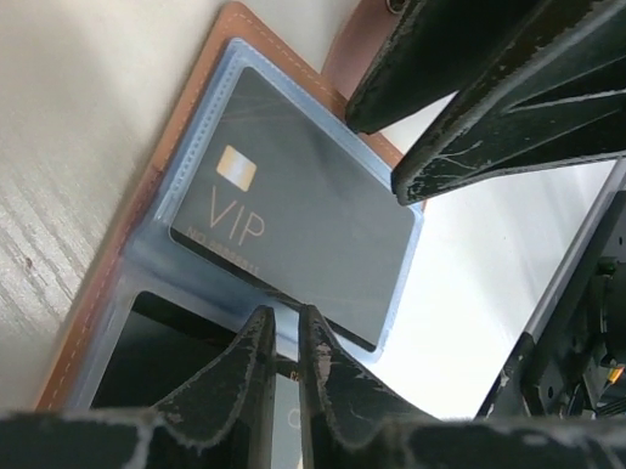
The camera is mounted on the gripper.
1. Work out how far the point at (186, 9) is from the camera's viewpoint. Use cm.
14.7 cm.
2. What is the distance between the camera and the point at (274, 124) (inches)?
6.1 in.
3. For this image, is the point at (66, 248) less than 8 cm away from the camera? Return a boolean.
False
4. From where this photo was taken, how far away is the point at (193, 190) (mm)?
136 mm.
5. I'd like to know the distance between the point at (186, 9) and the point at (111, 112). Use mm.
39 mm.
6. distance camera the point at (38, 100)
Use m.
0.118 m.
